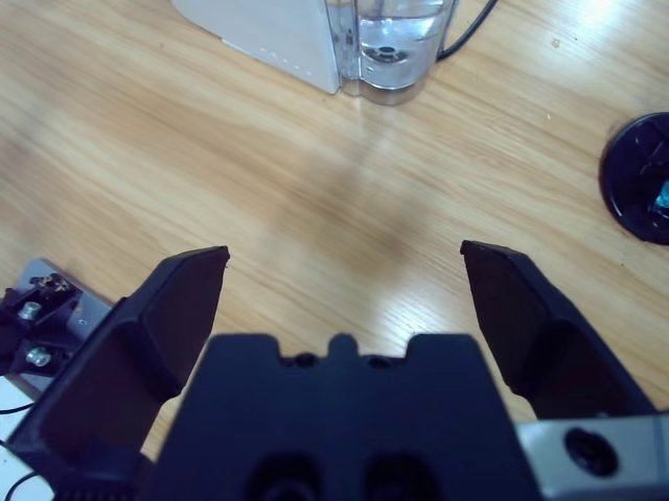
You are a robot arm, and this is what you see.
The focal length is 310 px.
Input: Depth reading at pixel (x=163, y=20) (centimeters)?
Output: 29.9
Input: What's the z-distance of pixel (x=573, y=232) from the camera (centimeters)?
Output: 25.7
Input: Verify: pixel (x=383, y=25) has smaller depth from the camera than pixel (x=434, y=72). Answer yes or no.
Output: yes
Input: Could you estimate how far pixel (x=466, y=20) is from the camera (centimeters)?
Output: 26.9
Input: Distance from camera to pixel (x=529, y=239): does it exceed 56cm? Answer yes or no.
Output: no
Input: From pixel (x=466, y=20), how far is pixel (x=163, y=20) (centimeters)?
Output: 28.8
